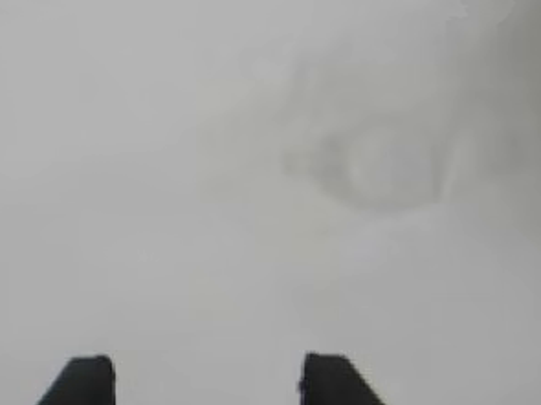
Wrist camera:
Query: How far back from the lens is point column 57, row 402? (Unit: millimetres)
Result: 104mm
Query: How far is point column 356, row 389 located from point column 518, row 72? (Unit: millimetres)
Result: 443mm
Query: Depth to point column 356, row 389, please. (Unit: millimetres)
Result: 111mm
